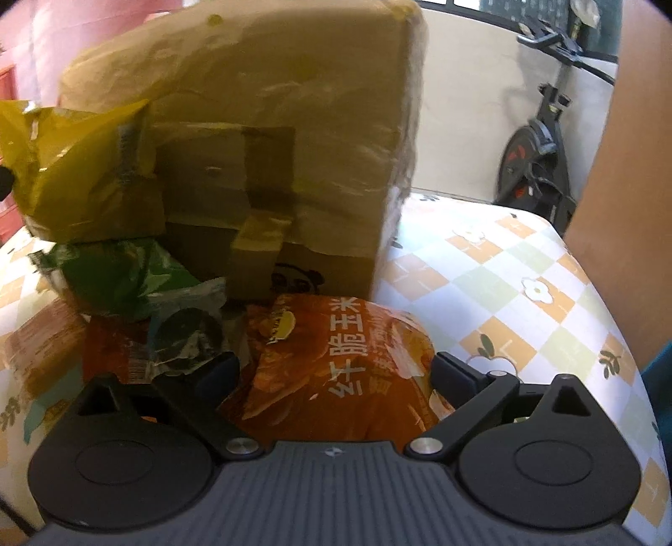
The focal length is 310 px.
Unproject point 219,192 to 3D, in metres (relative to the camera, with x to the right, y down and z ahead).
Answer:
(-0.067, -0.052, 0.172)

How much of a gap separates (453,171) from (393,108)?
1.59m

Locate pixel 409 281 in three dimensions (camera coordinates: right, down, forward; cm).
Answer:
(7.0, 0.1, 28.8)

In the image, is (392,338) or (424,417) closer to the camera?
(424,417)

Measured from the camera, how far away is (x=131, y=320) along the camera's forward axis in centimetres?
19.1

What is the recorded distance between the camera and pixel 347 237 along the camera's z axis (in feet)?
0.55

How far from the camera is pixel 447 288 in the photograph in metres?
0.28

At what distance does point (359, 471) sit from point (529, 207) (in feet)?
4.15

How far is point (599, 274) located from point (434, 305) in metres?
0.29

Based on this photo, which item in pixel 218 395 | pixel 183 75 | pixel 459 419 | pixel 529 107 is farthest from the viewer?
pixel 529 107

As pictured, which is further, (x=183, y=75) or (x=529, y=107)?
(x=529, y=107)

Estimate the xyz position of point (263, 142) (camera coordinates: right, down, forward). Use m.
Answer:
(-0.035, -0.070, 0.144)

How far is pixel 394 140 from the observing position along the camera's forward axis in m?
0.13

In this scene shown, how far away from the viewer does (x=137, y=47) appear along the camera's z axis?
0.12 m

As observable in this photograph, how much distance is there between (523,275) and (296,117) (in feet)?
0.96

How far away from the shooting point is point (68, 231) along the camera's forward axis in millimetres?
126

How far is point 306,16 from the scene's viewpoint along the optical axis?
97 millimetres

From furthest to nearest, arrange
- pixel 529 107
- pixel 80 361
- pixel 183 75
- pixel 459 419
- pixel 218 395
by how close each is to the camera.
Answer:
pixel 529 107
pixel 80 361
pixel 183 75
pixel 218 395
pixel 459 419

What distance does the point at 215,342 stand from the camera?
0.608ft

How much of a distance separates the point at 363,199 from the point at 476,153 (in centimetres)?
157.1

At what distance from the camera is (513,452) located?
0.05 meters

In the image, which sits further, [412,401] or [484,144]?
[484,144]

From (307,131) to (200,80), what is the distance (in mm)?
67
